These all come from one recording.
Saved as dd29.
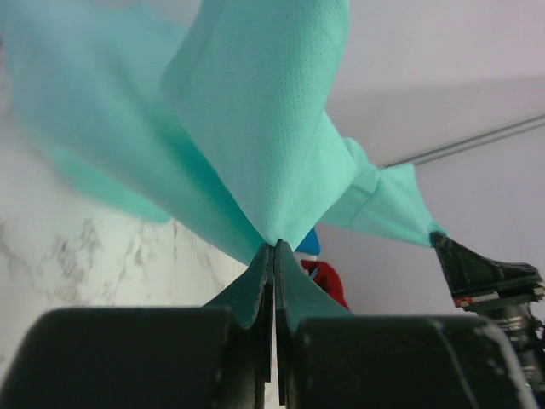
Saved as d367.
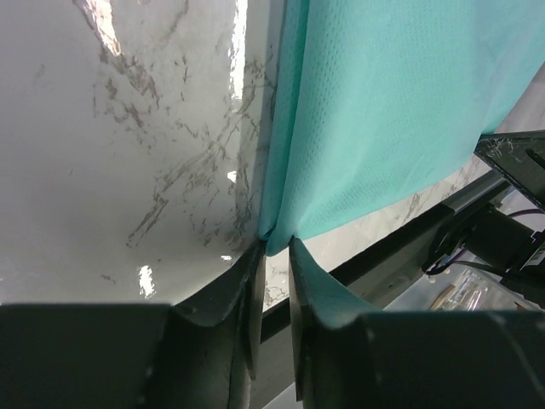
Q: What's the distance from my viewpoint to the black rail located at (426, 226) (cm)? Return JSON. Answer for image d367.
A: {"value_cm": 32.9}
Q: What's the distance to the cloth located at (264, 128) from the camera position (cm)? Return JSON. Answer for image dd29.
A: {"value_cm": 15.4}
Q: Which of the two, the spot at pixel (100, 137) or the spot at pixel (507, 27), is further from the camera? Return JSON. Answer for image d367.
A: {"value": "spot at pixel (507, 27)"}
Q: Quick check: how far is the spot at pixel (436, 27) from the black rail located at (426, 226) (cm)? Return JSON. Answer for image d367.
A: {"value_cm": 22.9}
